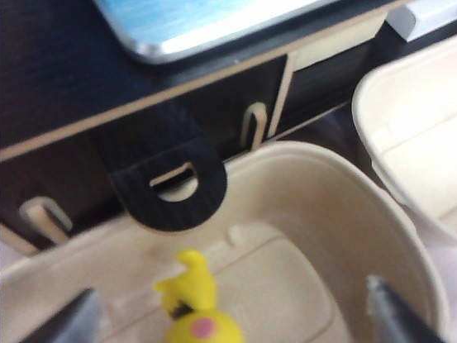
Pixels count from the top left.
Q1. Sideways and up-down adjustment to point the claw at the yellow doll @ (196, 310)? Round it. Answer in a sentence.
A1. Correction is 2 cm left and 5 cm down.

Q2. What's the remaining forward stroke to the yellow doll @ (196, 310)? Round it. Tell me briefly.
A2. 4 cm more.

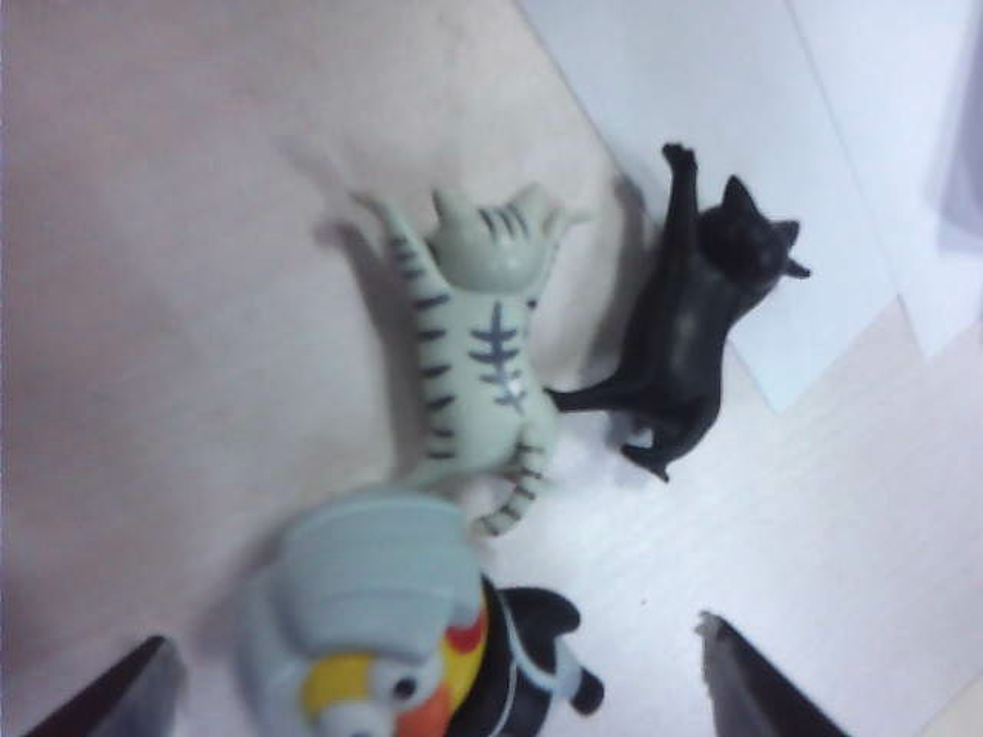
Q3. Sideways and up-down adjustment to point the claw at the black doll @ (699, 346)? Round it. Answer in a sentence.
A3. Correction is 4 cm right and 2 cm up.

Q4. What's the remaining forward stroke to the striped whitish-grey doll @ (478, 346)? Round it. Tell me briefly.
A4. 3 cm more.

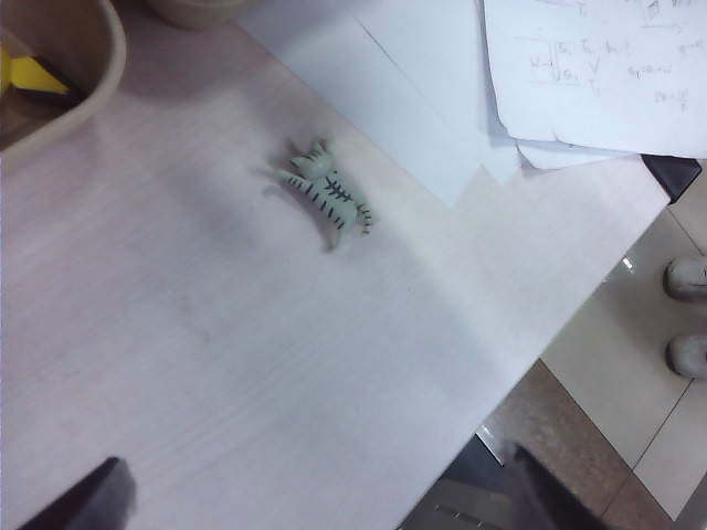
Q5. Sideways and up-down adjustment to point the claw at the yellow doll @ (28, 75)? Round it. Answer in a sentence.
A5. Correction is 14 cm left and 5 cm up.

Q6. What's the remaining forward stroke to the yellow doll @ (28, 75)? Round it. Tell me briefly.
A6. 17 cm more.

